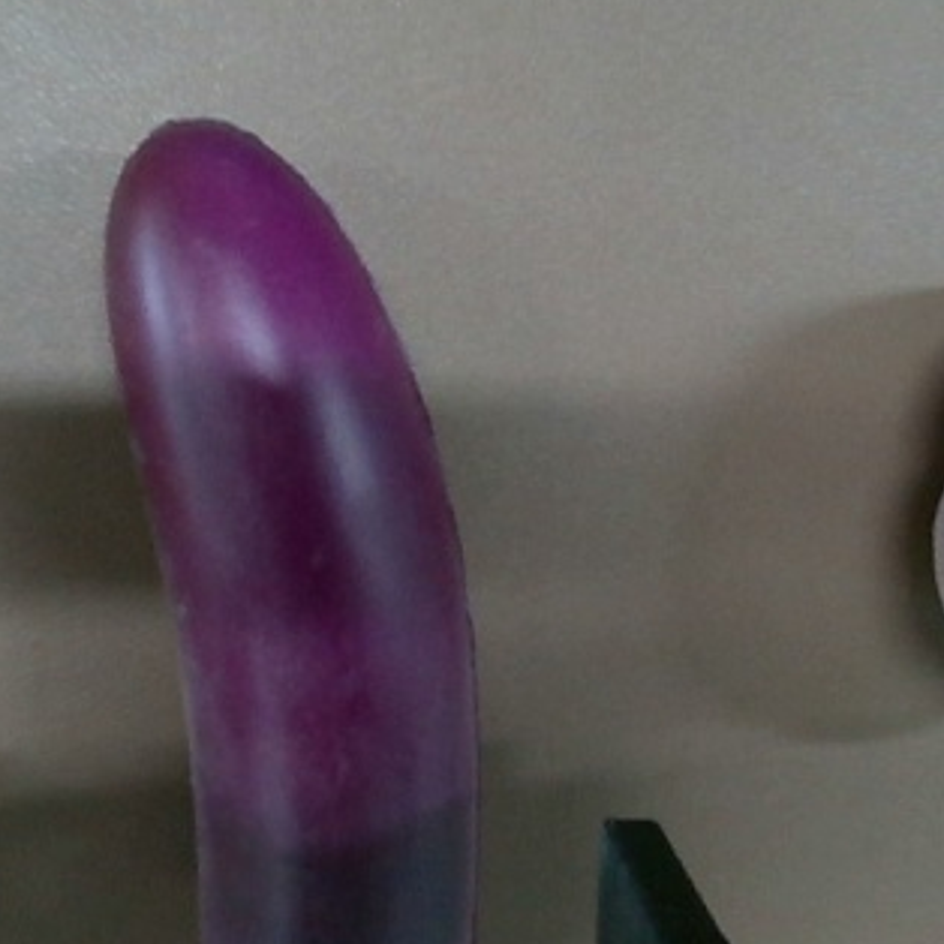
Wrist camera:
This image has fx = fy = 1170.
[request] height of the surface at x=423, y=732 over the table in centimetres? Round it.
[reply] 3 cm
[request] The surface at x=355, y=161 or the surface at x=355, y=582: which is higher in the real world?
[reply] the surface at x=355, y=582
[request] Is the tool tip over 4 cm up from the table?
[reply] no
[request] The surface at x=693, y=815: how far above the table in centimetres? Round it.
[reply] 0 cm
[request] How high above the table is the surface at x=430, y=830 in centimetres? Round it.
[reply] 3 cm
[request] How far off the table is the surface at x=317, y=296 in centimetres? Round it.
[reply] 3 cm
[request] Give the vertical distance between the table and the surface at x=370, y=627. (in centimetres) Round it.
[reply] 4 cm
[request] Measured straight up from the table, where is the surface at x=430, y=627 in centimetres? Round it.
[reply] 3 cm
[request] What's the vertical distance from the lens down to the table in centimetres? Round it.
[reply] 17 cm
